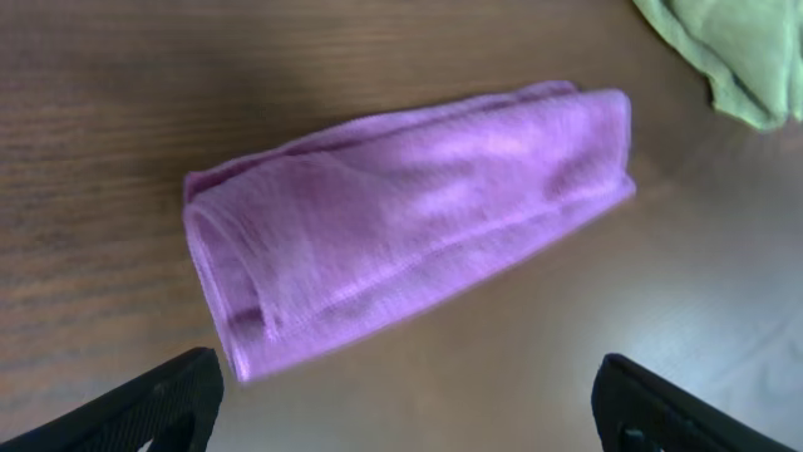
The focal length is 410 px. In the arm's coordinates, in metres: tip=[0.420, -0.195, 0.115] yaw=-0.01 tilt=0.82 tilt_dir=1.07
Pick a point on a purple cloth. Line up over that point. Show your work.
Purple cloth: pixel (349, 225)
Spot straight below the gripper: (298, 349)
Error right in the image: about 0.018 m
Error up in the image: about 0.059 m
Image right, in the arm's axes = (cos(yaw), sin(yaw)) = (cos(-0.01), sin(-0.01)) = (1.000, -0.010)
Image up, in the arm's axes = (-sin(yaw), cos(yaw)) = (0.010, 1.000)
Move = error right * image right + error up * image up = 0.018 * (1.000, -0.010) + 0.059 * (0.010, 1.000) = (0.019, 0.059) m
New position = tip + move = (0.420, -0.195) + (0.019, 0.059) = (0.439, -0.136) m
Distance to move = sqrt(0.019^2 + 0.059^2) = 0.062 m
Lined up before moving (within 0.02 m)? 0.062 >= 0.02, so no
